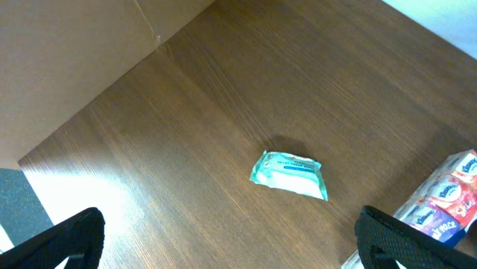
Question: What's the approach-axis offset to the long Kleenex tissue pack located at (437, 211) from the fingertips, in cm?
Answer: 18.8 cm

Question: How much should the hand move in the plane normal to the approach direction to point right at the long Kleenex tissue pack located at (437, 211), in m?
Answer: right 0.283 m, then down 0.175 m

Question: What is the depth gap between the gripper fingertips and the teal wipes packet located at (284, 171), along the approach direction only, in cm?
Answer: 25.5 cm

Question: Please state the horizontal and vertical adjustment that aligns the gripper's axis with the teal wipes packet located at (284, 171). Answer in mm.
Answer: right 73 mm, then down 152 mm

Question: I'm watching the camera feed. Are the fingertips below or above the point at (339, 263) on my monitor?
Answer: above

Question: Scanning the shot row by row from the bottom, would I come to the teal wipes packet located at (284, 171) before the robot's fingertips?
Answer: no

